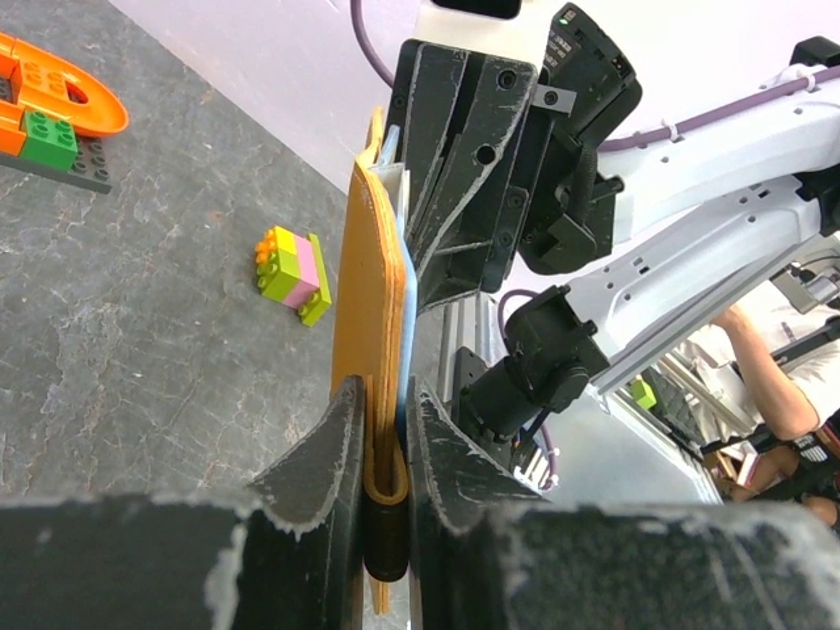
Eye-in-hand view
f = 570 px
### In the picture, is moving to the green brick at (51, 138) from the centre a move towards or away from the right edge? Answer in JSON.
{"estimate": "away from"}

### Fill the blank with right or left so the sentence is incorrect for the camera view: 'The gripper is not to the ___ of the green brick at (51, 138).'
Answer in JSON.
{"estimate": "right"}

